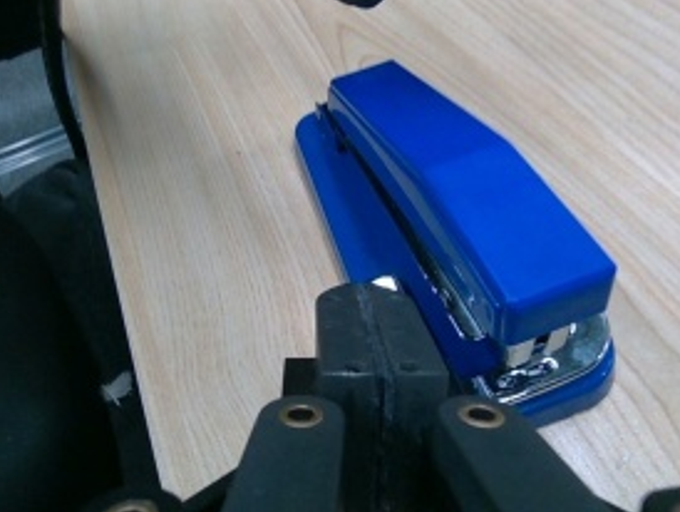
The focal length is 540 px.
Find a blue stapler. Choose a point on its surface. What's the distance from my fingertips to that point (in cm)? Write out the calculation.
Where the fingertips would meet: at (356, 324), depth ≈ 11.2 cm
Blue stapler: at (447, 219), depth ≈ 11.1 cm
Ahead = object depth − fingertip depth = 11.1 − 11.2 = -0.1 cm
Right of the fingertips ≈ 1.9 cm
Down from the fingertips ≈ -2.1 cm
Total distance = √(ahead² + right² + down²) = √((-0.1)² + 1.9² + (-2.1)²) = 2.8 cm
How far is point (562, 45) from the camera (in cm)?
22.1
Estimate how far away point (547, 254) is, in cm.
10.2
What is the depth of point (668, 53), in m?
0.21
